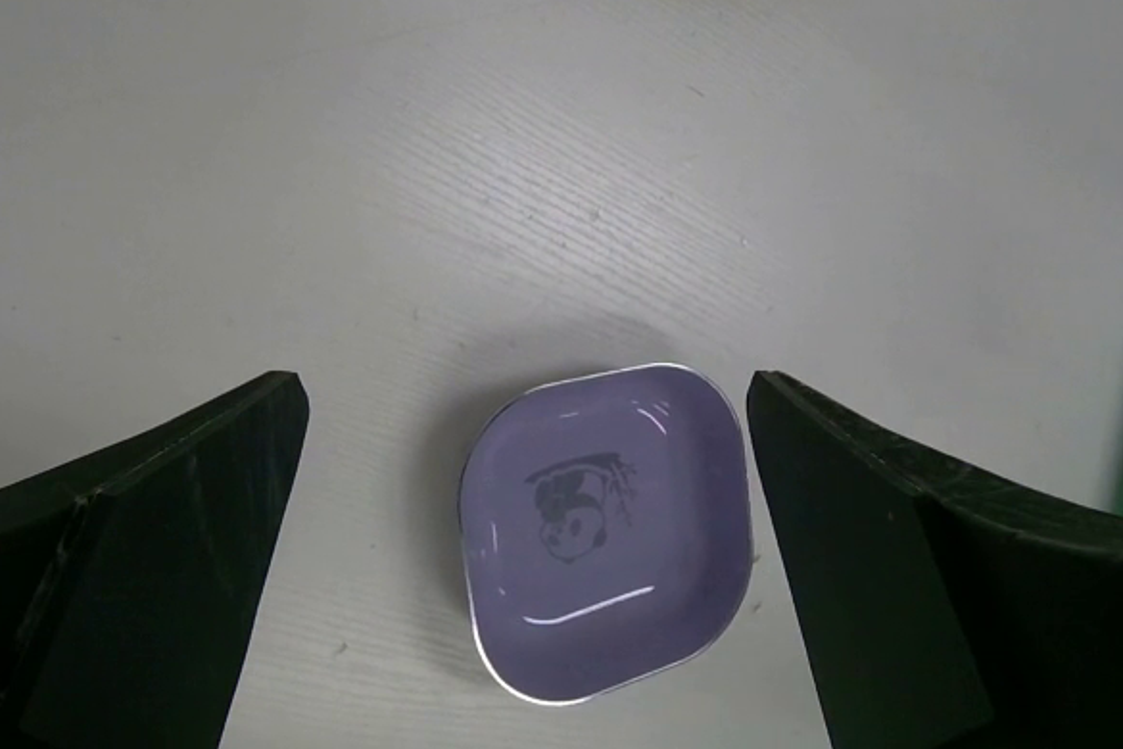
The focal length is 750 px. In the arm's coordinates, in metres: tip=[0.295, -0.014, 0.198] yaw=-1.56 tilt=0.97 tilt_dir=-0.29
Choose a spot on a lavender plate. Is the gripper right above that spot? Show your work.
Lavender plate: pixel (605, 509)
Going straight down, the gripper lands at: (367, 350)
Error right in the picture: about 0.115 m
Error up in the picture: about -0.080 m
Picture right, in the arm's axes = (cos(yaw), sin(yaw)) = (cos(-1.56), sin(-1.56)) = (0.011, -1.000)
Picture up, in the arm's axes = (-sin(yaw), cos(yaw)) = (1.000, 0.011)
Move = error right * picture right + error up * picture up = 0.115 * (0.011, -1.000) + (-0.080) * (1.000, 0.011) = (-0.079, -0.116) m
Goal = tip + move = (0.295, -0.014) + (-0.079, -0.116) = (0.216, -0.130) m
Length of the move = sqrt((-0.079)^2 + (-0.116)^2) = 0.140 m
Lined up (within 0.02 m)? 0.140 >= 0.02, so no
